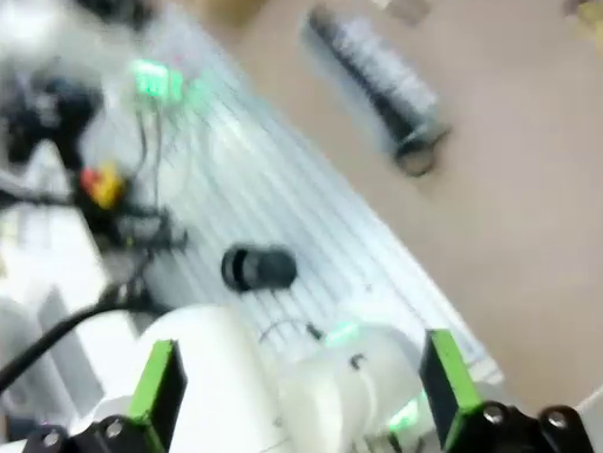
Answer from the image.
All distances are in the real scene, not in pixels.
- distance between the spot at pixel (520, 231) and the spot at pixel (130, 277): 725 millimeters
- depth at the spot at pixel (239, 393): 307 millimeters
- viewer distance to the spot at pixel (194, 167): 853 millimeters
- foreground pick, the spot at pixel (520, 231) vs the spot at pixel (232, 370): the spot at pixel (232, 370)
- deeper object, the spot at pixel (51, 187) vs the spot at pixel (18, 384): the spot at pixel (51, 187)
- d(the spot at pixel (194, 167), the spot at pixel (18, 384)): 640 millimeters
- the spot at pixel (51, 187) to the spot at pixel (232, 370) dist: 882 millimeters
